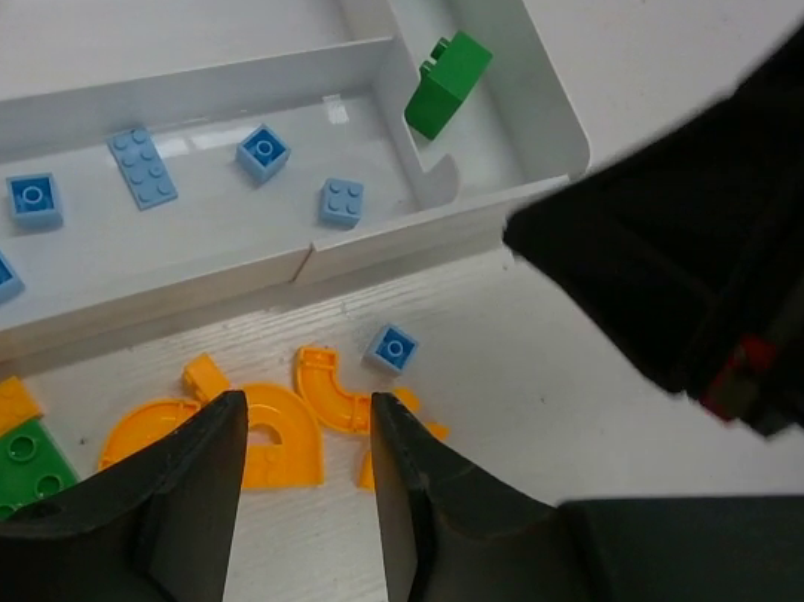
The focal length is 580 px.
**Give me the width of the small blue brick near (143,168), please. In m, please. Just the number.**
0.016

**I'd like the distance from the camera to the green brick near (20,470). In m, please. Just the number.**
0.195

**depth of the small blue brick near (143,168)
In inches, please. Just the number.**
9.1

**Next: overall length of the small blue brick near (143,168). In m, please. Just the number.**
0.032

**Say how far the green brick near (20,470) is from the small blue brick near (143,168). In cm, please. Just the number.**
12.2

